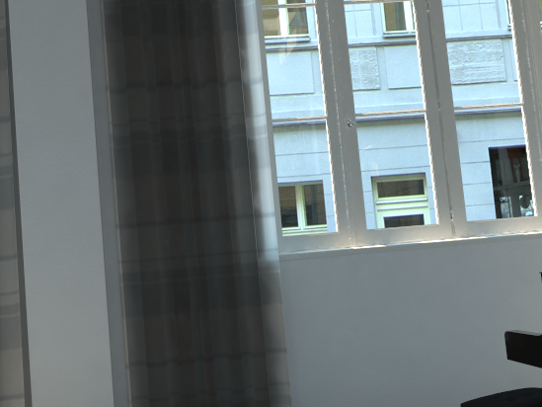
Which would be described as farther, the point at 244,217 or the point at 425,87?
the point at 425,87

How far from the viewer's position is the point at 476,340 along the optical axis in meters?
4.51

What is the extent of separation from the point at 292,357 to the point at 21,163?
1.62m

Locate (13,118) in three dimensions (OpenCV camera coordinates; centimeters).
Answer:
(-126, -42, 420)

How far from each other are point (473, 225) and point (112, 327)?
1.93 m

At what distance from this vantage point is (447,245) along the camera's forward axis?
14.8 ft

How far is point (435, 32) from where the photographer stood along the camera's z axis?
15.4 ft

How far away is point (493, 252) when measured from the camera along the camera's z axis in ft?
14.9

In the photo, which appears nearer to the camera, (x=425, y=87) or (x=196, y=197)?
(x=196, y=197)

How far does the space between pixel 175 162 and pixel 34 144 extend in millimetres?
678

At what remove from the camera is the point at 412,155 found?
15.2ft

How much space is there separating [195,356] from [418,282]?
1.17m

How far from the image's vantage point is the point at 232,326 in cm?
418

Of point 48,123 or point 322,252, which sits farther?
point 322,252

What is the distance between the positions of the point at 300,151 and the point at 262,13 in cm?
75

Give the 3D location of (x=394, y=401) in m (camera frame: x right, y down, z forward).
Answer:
(0.60, 0.97, 4.42)

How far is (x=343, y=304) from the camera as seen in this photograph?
441cm

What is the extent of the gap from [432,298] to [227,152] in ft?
4.14

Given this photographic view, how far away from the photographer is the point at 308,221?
4515 mm

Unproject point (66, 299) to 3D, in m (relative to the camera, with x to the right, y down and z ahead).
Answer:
(-0.96, 0.45, 4.07)

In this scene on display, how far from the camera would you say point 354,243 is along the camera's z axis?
178 inches
